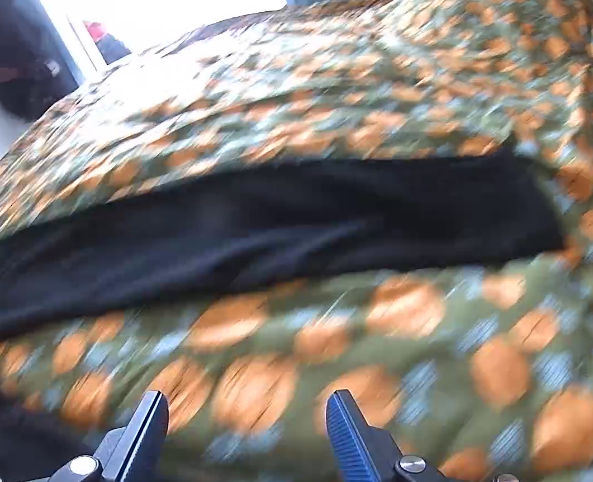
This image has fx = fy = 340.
Tell me the distance from the camera to the spot at pixel <79, 364>. Report lengths in centimetres. Leave out the unit. Answer: 22.7
Tell me the distance from the camera to the spot at pixel <301, 42>. Report lengths in centimetres. Leave out the unit. Answer: 78.5
Tell me the distance from the camera to the spot at pixel <409, 375>. Report lengths in centimetres. Leave out the unit. Answer: 17.3
Tell me the distance from the camera to the spot at pixel <204, 42>. Report lengths in centimetres. Leave out the unit. Answer: 115.0
Tell me the distance from the camera to the spot at pixel <26, 382>. Report lengths in centimetres. Leave out the unit. Answer: 22.0
